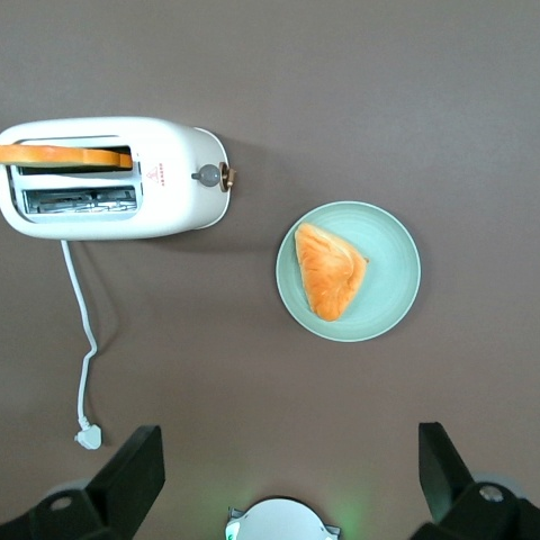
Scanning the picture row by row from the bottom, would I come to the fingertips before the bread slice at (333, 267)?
Yes.
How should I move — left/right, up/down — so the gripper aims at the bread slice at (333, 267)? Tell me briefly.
2.2cm right and 0.4cm up in the gripper frame.
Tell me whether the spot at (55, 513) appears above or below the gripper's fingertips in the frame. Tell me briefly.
The spot at (55, 513) appears below the gripper's fingertips in the frame.
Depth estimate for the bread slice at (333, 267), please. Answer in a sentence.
That's 57.5cm.
